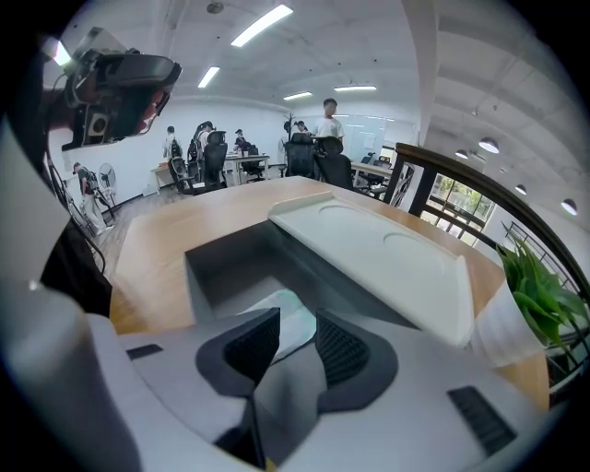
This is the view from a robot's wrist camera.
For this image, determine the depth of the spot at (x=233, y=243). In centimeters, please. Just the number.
17.2
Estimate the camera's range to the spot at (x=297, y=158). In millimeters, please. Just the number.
2133
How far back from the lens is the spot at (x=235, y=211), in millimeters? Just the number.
364
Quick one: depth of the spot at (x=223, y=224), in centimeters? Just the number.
30.7
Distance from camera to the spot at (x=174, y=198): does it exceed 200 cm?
yes
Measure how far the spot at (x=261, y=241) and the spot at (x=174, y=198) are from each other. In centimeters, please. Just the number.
386.4
